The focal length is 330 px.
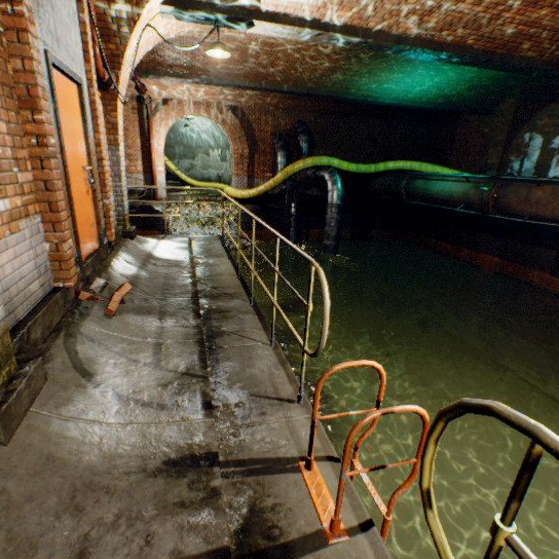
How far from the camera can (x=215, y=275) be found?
6125 millimetres

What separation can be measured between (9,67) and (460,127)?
1809 centimetres

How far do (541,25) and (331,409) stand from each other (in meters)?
10.3

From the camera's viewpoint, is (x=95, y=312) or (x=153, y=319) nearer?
(x=95, y=312)

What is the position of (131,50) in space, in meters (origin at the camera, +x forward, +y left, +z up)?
(5.70, 2.54, 3.90)

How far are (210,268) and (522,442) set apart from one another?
9.97m

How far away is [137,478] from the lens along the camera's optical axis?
6.37 ft

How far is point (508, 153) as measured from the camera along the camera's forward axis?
13.8m

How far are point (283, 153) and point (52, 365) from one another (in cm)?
1423

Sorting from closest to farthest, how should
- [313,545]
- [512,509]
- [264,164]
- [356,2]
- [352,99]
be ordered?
[512,509]
[313,545]
[356,2]
[352,99]
[264,164]

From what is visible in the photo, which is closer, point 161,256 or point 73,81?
point 73,81

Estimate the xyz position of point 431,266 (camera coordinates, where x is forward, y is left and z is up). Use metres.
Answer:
(15.06, -6.86, 0.56)

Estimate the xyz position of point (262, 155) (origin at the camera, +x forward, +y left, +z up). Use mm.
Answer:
(16031, 841, 5948)

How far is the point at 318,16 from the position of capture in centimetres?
592

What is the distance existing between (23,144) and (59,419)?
2325 millimetres

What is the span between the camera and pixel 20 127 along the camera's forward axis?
9.17ft

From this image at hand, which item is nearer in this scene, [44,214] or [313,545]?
[313,545]

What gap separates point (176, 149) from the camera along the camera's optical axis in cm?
2379

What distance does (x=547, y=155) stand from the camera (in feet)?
40.5

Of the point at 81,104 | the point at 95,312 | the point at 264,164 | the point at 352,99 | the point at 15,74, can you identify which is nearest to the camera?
the point at 15,74

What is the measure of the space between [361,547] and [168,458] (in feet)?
4.16

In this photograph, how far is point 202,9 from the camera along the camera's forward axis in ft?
18.1

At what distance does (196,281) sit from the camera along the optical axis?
551cm
